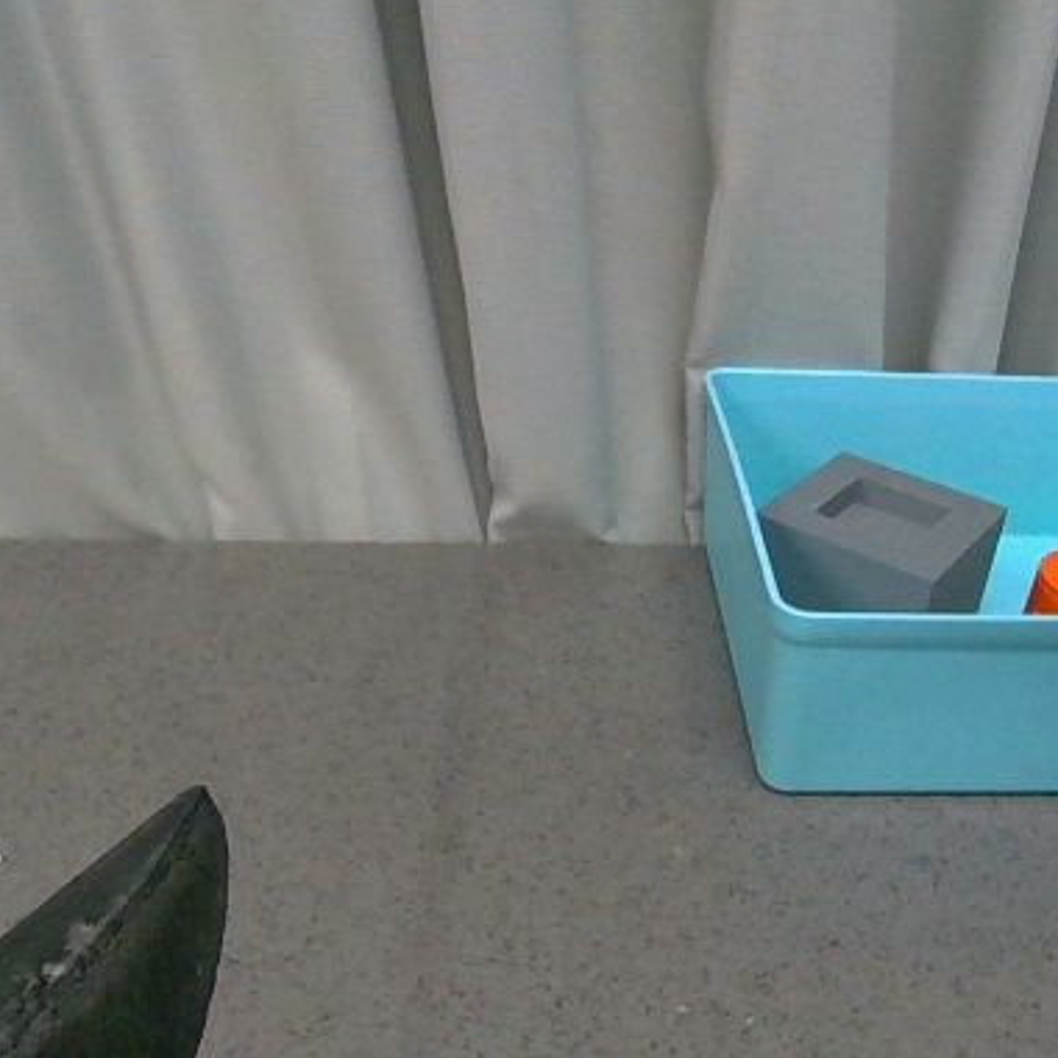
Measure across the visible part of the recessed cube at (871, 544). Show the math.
Physical span ≈ 11.5 cm
Endpoints: (761, 512), (988, 578)
Span in pixels = sqrt((988 - 761)^2 + (578 - 512)^2) = 236 px
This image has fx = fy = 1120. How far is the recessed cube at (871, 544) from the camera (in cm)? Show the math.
Distance from the camera = focal length * physical span / span in pixels = 1120 * 11.5 / 236 = 54.6 cm
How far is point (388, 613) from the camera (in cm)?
59.6
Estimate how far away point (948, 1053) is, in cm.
37.8
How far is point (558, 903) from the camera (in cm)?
43.0
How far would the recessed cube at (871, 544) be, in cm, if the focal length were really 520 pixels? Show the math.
Distance from the camera = focal length * physical span / span in pixels = 520 * 11.5 / 236 = 25.3 cm
